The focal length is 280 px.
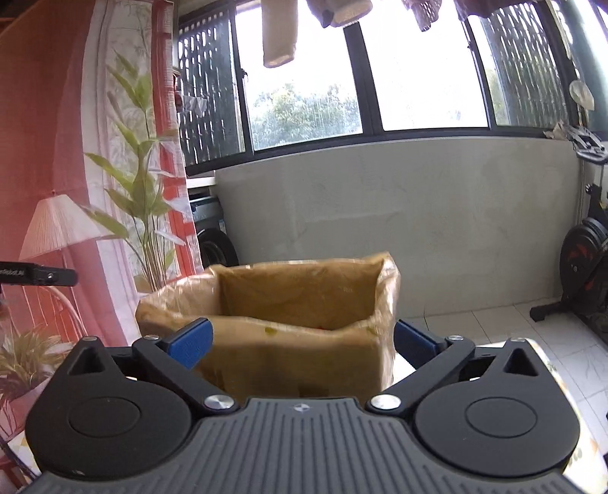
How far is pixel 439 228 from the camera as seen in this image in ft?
4.487

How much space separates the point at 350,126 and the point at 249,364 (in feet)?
4.953

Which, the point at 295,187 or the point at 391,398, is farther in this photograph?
the point at 295,187

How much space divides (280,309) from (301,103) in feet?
4.657

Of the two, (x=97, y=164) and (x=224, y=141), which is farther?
(x=224, y=141)

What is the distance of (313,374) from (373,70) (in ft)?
5.404

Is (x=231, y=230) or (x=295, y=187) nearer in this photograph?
(x=295, y=187)

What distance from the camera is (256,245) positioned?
1.623m

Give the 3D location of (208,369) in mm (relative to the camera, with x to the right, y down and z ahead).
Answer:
(-97, 122, 264)

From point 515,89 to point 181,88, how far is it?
7.402ft

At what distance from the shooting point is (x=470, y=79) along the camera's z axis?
3.963 ft

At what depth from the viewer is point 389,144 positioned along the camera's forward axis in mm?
1317

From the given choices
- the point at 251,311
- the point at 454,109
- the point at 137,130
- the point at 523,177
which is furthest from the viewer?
the point at 454,109

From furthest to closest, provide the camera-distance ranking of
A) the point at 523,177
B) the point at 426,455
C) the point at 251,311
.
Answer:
the point at 523,177, the point at 251,311, the point at 426,455

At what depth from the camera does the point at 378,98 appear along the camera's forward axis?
4.554 ft

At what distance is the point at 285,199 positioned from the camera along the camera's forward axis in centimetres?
151.9

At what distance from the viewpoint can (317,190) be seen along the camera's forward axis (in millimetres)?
1467

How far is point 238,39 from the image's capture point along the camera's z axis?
1411 millimetres

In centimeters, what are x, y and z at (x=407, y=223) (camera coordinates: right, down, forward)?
(54.6, -15.0, 140.3)

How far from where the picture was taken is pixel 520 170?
1160mm

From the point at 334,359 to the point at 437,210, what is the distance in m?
1.356

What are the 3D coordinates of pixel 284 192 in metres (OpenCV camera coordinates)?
(-0.097, -0.323, 1.509)

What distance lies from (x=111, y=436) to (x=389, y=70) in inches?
69.05
